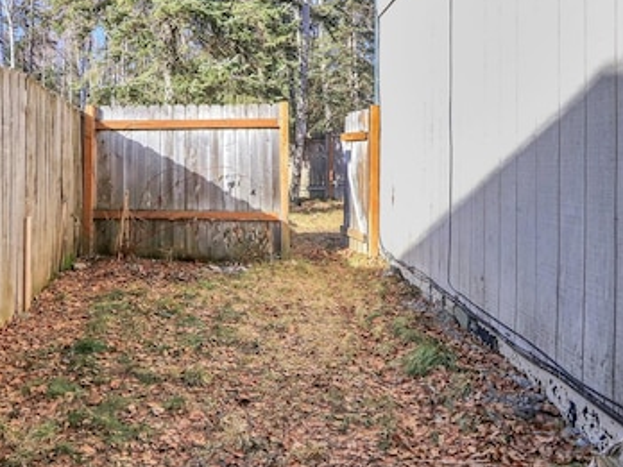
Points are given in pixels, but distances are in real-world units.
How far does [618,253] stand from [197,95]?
837 cm

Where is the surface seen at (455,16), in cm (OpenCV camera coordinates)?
(106, -162, 422)

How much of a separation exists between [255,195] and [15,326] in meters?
3.21

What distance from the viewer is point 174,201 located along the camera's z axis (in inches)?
252

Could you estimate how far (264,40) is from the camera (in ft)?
32.3

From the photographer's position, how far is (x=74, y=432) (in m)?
2.51

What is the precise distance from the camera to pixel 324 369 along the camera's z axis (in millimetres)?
3479

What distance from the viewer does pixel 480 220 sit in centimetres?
390

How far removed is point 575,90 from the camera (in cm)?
268

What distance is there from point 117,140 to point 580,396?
17.2 ft

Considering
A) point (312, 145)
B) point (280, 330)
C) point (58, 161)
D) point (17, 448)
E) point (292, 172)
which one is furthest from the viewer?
point (312, 145)

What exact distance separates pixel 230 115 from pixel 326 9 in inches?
288

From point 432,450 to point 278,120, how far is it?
4.43 m

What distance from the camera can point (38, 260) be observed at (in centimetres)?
439

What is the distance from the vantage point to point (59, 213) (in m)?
5.10

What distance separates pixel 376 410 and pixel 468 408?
44 centimetres

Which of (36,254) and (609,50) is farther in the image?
(36,254)

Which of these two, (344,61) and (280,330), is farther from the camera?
(344,61)

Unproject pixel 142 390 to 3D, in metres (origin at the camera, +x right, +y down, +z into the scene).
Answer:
(-0.90, 0.82, 2.99)

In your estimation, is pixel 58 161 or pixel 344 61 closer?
pixel 58 161

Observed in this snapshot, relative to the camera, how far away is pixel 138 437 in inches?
99.5

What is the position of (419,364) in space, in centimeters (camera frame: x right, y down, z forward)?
(61, 74, 345)

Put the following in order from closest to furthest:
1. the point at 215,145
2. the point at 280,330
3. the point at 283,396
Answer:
the point at 283,396
the point at 280,330
the point at 215,145
